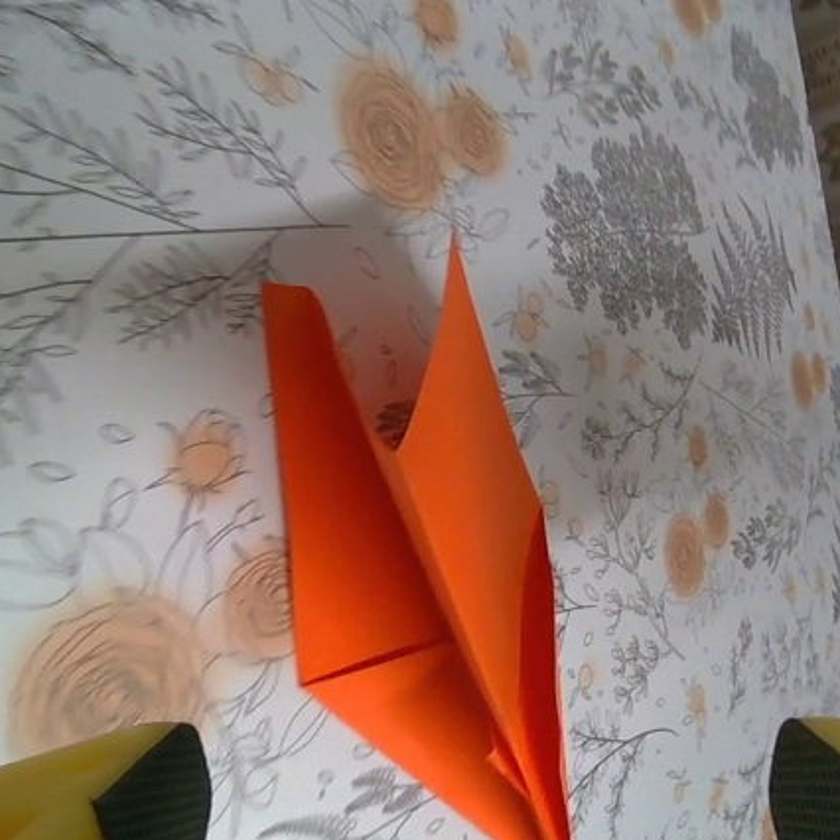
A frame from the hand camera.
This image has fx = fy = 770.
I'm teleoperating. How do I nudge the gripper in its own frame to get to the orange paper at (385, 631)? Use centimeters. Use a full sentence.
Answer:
Using the gripper's own axes, the move from the fingertips to the orange paper at (385, 631) is 2.6cm to the left, 5.9cm down and 10.1cm forward.
